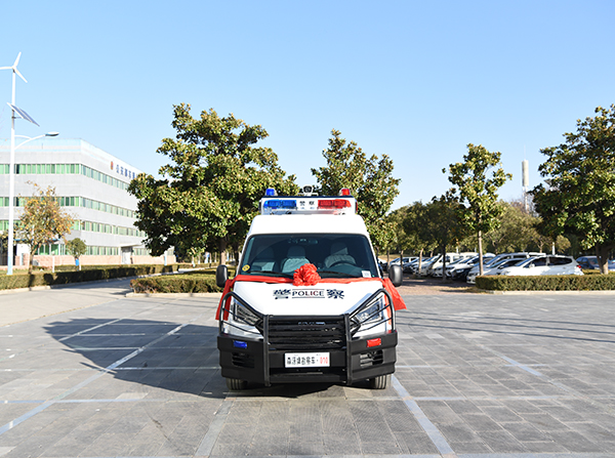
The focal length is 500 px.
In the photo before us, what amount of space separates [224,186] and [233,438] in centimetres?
1881

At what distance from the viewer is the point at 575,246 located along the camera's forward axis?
49.4m

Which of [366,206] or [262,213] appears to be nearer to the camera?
[262,213]

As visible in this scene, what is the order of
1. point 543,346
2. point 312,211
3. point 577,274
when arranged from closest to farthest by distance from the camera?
point 312,211
point 543,346
point 577,274

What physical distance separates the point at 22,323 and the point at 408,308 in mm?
11402

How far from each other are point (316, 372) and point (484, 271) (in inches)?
1005

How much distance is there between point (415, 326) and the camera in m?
12.4

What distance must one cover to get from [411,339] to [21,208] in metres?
59.9

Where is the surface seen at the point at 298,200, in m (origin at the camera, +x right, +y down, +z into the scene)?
(-0.13, -0.42, 7.25)

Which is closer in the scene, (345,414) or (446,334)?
(345,414)

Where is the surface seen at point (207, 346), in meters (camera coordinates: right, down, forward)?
(-1.95, 2.30, 9.74)

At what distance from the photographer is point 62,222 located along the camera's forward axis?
38.2 metres

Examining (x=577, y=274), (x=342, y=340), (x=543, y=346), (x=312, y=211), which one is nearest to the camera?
(x=342, y=340)

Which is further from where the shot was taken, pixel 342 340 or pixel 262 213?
pixel 262 213

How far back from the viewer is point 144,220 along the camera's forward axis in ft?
81.0

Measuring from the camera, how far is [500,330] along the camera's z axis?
1160cm

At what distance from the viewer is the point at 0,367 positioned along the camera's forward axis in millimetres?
8023

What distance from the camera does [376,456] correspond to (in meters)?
4.21

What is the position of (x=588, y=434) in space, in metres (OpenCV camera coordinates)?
(2.64, 1.93, 4.69)

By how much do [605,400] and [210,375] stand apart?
16.8 feet

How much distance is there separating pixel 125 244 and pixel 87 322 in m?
60.0

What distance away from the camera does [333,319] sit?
5250 mm

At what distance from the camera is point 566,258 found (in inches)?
994
